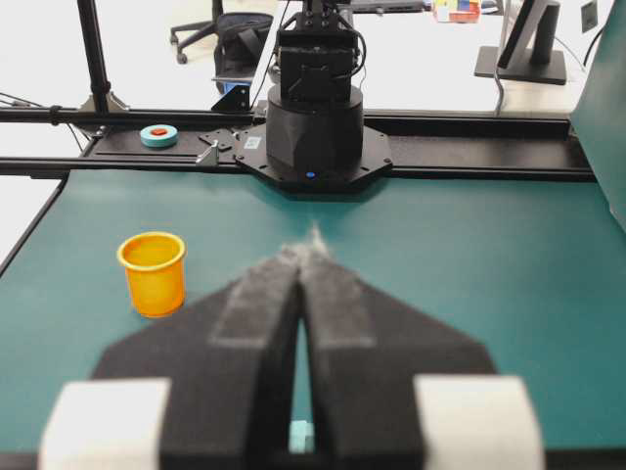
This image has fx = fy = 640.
Prompt: I'm trying to tell which is farther from the camera, pixel column 593, row 306 or pixel column 177, row 147.
A. pixel column 177, row 147
B. pixel column 593, row 306
Response: A

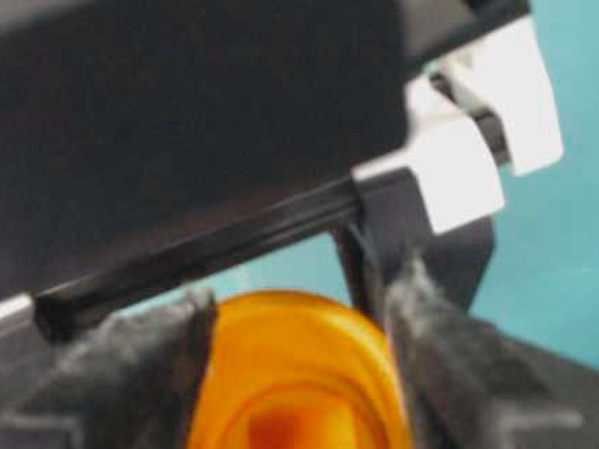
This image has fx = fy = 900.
Prompt: I'm trying to tell which is farther from the camera, pixel column 203, row 347 or pixel column 110, row 374.
A. pixel column 110, row 374
B. pixel column 203, row 347
Response: B

